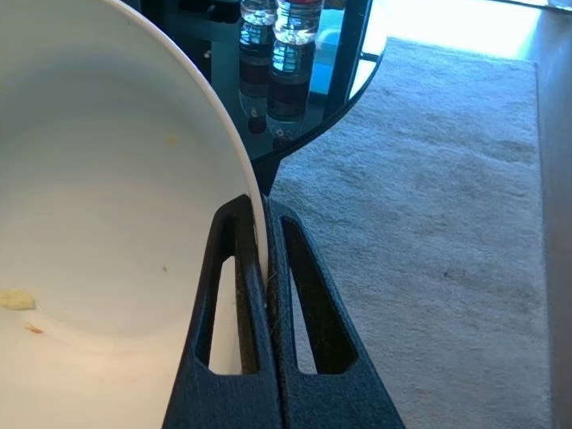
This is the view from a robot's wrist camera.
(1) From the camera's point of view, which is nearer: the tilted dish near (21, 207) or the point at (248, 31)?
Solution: The tilted dish near (21, 207), it seems.
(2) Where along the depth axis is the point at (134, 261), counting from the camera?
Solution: About 6.5 inches from the camera.
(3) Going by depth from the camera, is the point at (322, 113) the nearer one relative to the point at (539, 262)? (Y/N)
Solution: Y.
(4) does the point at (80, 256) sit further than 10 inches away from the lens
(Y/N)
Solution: N.
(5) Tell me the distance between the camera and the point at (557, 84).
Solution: Roughly 62.4 inches from the viewpoint.
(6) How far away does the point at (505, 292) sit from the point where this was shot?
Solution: Depth: 41.4 inches.
